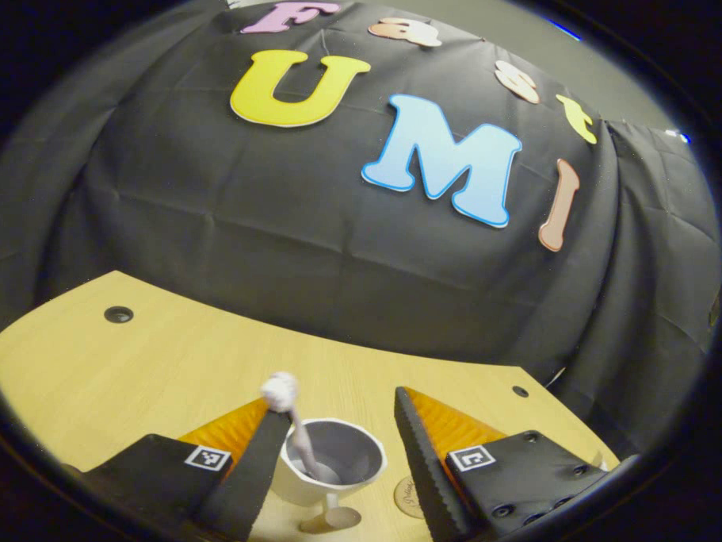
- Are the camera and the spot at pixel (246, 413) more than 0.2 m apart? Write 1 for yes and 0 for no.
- 0
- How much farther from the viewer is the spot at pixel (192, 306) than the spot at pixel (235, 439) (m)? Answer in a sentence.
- The camera's distance to the spot at pixel (192, 306) is greater than its distance to the spot at pixel (235, 439) by 0.385 m.
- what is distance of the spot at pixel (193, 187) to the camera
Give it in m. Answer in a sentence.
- Looking through the camera, the spot at pixel (193, 187) is about 0.463 m away.
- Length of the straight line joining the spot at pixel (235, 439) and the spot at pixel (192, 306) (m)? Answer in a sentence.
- Going straight from the spot at pixel (235, 439) to the spot at pixel (192, 306) covers 0.498 m.
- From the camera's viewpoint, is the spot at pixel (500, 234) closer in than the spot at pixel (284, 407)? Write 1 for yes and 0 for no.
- 0
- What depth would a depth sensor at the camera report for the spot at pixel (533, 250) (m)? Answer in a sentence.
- From the lens, the spot at pixel (533, 250) is about 0.593 m away.
